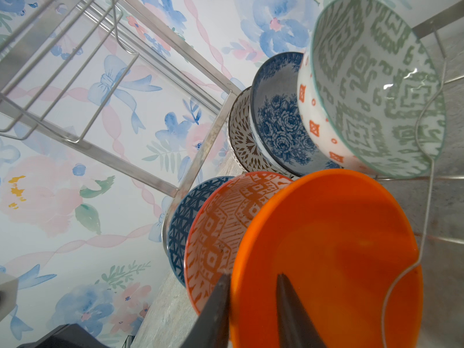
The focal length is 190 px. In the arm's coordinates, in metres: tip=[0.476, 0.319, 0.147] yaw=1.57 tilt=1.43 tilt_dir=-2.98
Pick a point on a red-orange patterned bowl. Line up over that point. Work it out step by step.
Red-orange patterned bowl: pixel (231, 207)
Where the gripper would land: (262, 287)
Error right in the picture ≈ -0.043 m
Error up in the picture ≈ 0.081 m
Picture right, in the arm's axes = (cos(yaw), sin(yaw)) = (cos(1.57), sin(1.57)) = (0.001, 1.000)
Picture up, in the arm's axes = (-sin(yaw), cos(yaw)) = (-1.000, 0.001)
Move = error right × picture right + error up × picture up = -0.043 × (0.001, 1.000) + 0.081 × (-1.000, 0.001) = (-0.081, -0.043) m
Target = tip + move = (0.476, 0.319) + (-0.081, -0.043) = (0.395, 0.276) m
Distance to move = √((-0.081)² + (-0.043)²) = 0.092 m
Lined up before moving (within 0.02 m)? 0.092 ≥ 0.02, so no
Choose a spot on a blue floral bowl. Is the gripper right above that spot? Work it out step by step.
Blue floral bowl: pixel (193, 201)
Where the gripper would land: (262, 287)
Error right in the picture ≈ -0.074 m
Error up in the picture ≈ 0.093 m
Picture right, in the arm's axes = (cos(yaw), sin(yaw)) = (cos(1.57), sin(1.57)) = (0.001, 1.000)
Picture up, in the arm's axes = (-sin(yaw), cos(yaw)) = (-1.000, 0.001)
Move = error right × picture right + error up × picture up = -0.074 × (0.001, 1.000) + 0.093 × (-1.000, 0.001) = (-0.093, -0.074) m
Target = tip + move = (0.476, 0.319) + (-0.093, -0.074) = (0.383, 0.245) m
Distance to move = √((-0.093)² + (-0.074)²) = 0.119 m
Lined up (within 0.02 m)? 0.119 ≥ 0.02, so no
